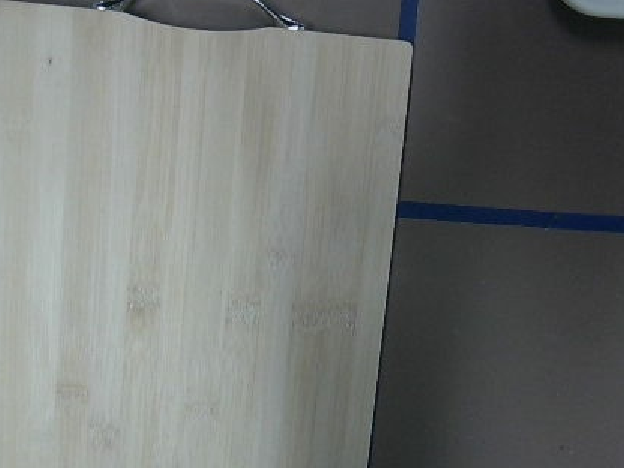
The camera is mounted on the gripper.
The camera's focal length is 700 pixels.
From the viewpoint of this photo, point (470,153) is 0.41 m away.
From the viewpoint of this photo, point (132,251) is 0.40 m away.
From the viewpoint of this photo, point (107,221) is 0.40 m away.
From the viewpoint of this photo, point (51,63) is 0.38 m away.
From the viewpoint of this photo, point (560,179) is 0.41 m away.
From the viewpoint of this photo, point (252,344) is 0.41 m away.
